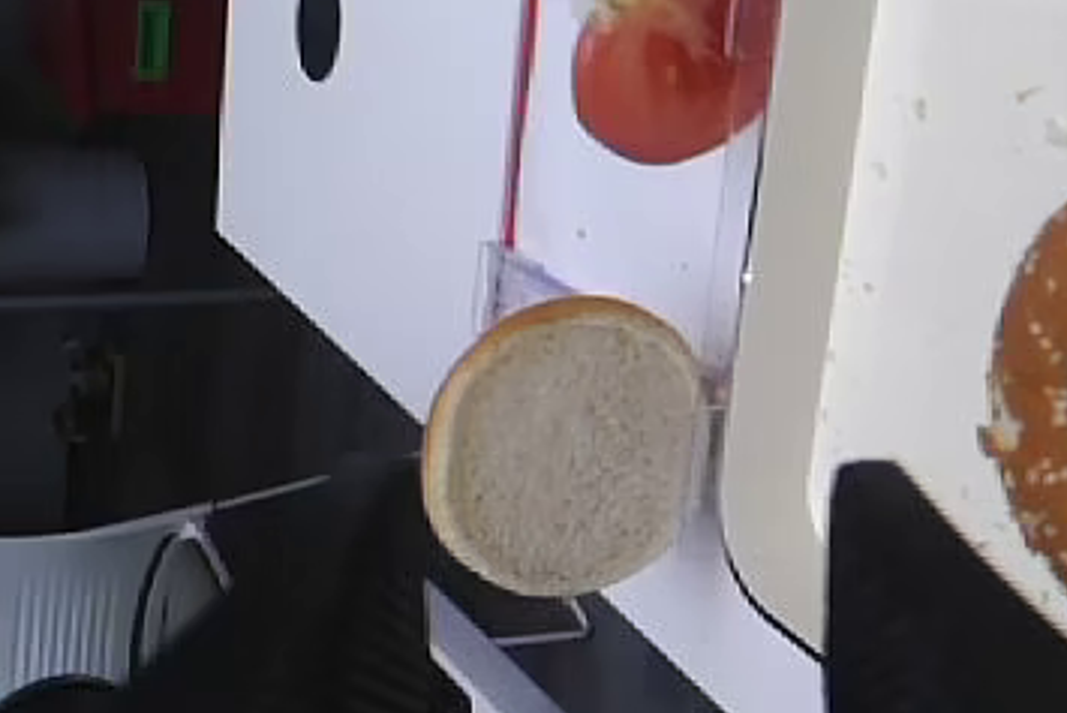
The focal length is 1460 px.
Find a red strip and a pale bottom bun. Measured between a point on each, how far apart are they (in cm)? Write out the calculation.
Red strip: pixel (530, 58), depth ≈ 54.4 cm
Pale bottom bun: pixel (569, 419), depth ≈ 41.3 cm
Difference across the image ≈ 11.3 cm
Depth difference = 54.4 - 41.3 = 13.1 cm
Straight-line distance = sqrt(difference across the image^2 + depth difference^2) = sqrt(11.3^2 + 13.1^2) = 17.3 cm
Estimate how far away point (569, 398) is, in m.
0.41
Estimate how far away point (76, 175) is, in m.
3.41
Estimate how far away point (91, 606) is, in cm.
200.4
